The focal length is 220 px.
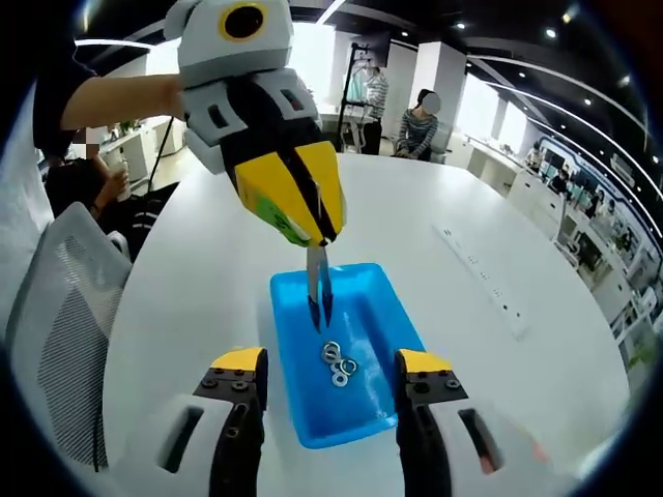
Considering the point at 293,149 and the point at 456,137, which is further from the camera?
the point at 456,137

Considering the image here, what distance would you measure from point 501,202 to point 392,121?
3.87 m

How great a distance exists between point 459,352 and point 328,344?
6.47 inches

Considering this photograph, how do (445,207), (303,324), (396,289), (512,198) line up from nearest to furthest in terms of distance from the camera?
(303,324) → (396,289) → (445,207) → (512,198)

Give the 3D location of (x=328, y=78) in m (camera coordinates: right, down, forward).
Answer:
(-0.070, -3.070, 2.941)

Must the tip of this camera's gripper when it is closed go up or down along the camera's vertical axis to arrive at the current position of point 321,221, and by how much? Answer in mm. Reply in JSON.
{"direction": "up", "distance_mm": 76}

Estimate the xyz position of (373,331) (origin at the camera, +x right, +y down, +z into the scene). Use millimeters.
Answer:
(46, 89, 234)

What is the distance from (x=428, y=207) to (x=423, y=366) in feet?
1.57

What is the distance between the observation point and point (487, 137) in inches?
141.09

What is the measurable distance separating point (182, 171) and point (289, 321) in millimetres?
3017

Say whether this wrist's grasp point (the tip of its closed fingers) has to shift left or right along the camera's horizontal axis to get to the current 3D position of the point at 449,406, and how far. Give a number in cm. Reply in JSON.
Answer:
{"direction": "right", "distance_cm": 3.6}

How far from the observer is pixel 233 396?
62 millimetres

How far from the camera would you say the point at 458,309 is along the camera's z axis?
27.2 cm

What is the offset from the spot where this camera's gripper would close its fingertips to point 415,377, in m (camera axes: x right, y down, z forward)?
(0.031, -0.010, -0.049)

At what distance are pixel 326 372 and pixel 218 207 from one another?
366mm

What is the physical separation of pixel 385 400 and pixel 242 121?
25.0 centimetres

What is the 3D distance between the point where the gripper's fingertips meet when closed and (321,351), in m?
0.10

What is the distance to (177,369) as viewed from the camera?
0.17m

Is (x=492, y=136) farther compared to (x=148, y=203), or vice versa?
(x=492, y=136)

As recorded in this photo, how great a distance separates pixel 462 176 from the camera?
798 mm

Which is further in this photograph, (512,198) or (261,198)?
(512,198)

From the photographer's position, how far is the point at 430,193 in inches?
22.26

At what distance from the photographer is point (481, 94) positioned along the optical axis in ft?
9.57

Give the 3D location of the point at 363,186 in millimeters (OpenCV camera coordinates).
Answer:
(75, -164, 522)

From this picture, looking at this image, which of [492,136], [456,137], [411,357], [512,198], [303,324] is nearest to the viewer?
[411,357]

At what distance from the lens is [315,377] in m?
0.19

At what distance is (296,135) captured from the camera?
0.10m
